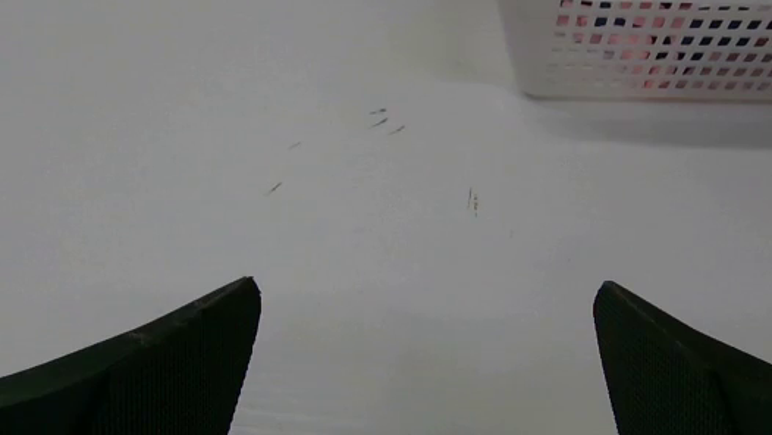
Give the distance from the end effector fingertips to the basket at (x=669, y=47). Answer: About 25 cm.
